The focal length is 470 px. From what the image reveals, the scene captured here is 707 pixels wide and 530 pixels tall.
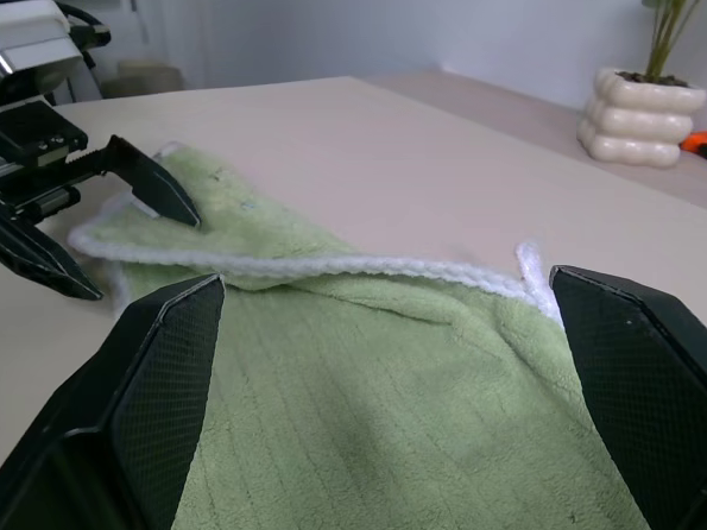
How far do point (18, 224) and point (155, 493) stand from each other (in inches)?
8.15

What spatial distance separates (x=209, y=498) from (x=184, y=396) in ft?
0.352

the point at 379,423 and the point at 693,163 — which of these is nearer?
the point at 379,423

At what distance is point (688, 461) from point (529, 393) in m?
0.151

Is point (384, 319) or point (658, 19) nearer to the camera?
point (384, 319)

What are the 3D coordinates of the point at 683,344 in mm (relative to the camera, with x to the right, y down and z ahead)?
(46, 11, 65)

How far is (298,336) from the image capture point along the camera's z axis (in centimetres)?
22.5

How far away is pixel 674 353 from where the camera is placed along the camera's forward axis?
0.215ft

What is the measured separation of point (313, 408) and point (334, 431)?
14 millimetres

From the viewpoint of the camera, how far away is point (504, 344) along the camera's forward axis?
0.758ft

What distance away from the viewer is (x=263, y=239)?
0.279 metres

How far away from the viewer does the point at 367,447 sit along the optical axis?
179mm

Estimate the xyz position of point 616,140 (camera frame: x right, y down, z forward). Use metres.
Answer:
(0.265, -0.126, 0.476)

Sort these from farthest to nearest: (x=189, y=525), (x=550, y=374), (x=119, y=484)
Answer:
(x=550, y=374) > (x=189, y=525) > (x=119, y=484)

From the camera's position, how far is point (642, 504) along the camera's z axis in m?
0.072

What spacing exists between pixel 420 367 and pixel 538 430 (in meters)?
0.054

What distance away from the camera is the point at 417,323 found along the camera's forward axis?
0.791 ft

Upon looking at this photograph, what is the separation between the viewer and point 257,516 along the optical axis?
0.518 ft

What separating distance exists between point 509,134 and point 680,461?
0.521 metres

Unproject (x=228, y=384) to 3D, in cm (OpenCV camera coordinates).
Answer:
(-5.3, 5.1, 20.0)

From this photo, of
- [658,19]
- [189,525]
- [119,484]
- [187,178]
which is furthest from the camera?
[658,19]

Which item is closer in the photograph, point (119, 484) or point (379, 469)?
point (119, 484)

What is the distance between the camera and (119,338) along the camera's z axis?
66mm
